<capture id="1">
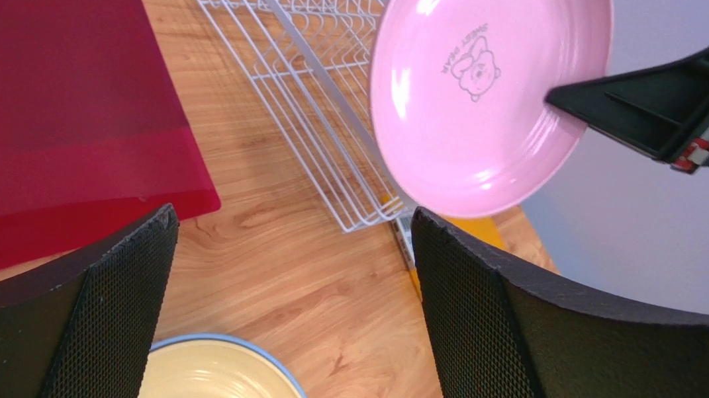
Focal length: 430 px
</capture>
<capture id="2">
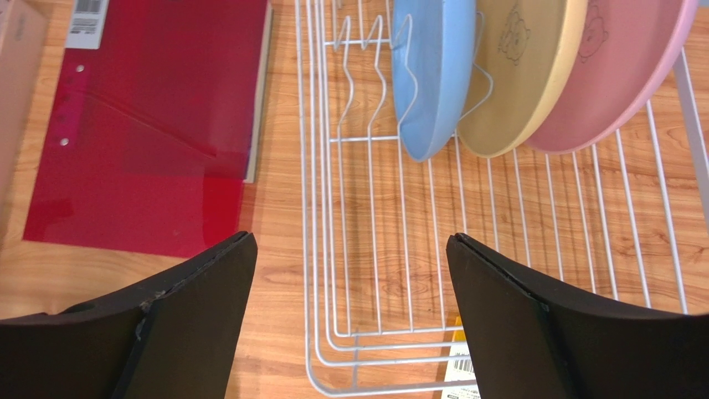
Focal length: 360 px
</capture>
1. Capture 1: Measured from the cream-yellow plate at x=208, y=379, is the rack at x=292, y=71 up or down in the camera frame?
Up.
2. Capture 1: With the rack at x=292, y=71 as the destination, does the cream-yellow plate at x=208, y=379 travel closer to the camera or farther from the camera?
Farther.
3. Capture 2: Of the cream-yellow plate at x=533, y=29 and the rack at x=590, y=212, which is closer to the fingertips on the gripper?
The cream-yellow plate.
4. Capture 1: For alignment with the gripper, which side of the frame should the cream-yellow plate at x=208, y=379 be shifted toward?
Right.
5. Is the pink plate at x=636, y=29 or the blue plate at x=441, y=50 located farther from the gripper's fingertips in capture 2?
The pink plate.
